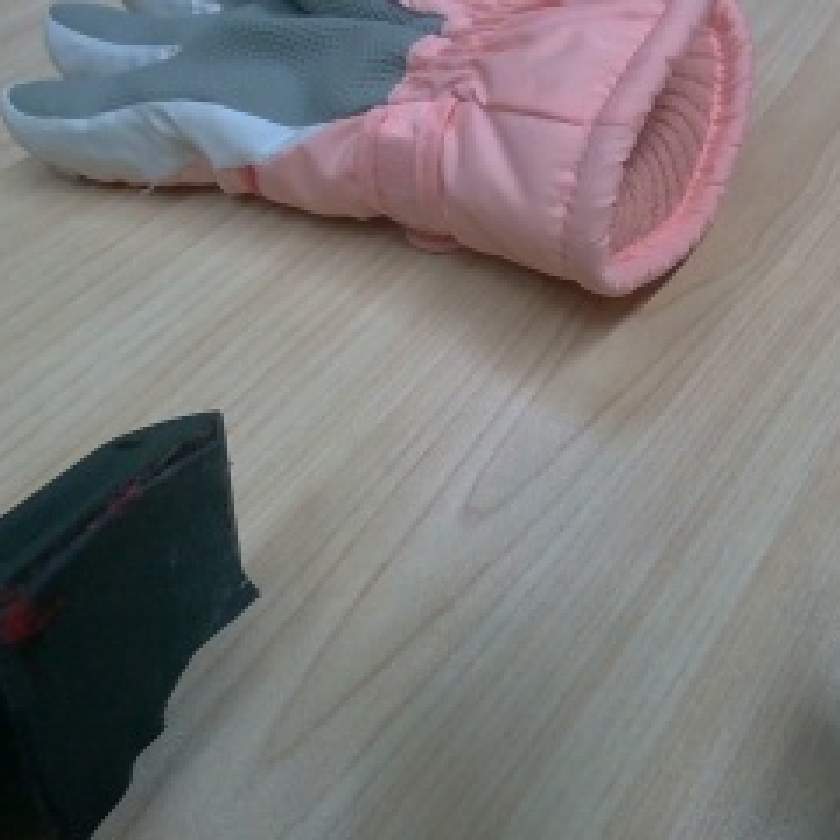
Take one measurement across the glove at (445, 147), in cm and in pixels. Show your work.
Physical span ≈ 18.4 cm
Endpoints: (29, 147), (736, 147)
Apparent span = 736 − 29 = 707 px
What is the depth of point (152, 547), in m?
0.073
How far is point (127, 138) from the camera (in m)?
0.194
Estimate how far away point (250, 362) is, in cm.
16.5
